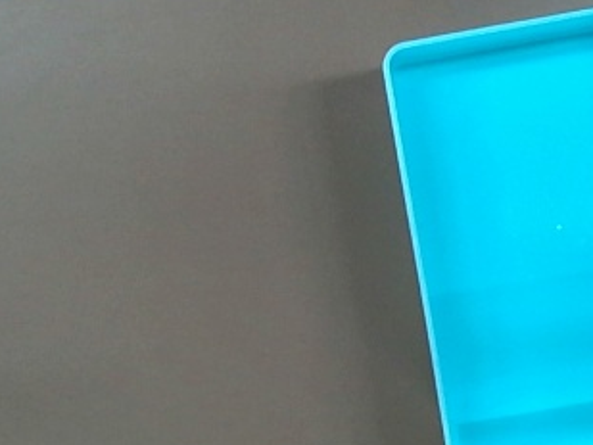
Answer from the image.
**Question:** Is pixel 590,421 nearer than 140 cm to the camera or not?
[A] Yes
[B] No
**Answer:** [A] Yes

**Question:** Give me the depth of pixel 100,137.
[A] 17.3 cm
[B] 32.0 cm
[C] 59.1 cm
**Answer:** [C] 59.1 cm

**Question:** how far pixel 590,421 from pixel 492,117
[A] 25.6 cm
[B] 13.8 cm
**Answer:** [A] 25.6 cm

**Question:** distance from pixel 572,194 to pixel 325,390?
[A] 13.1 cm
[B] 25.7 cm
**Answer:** [B] 25.7 cm

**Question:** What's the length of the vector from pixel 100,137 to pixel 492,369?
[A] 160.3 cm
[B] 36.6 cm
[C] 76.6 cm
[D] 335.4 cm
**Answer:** [B] 36.6 cm

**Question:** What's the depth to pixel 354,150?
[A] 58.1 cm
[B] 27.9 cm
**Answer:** [A] 58.1 cm

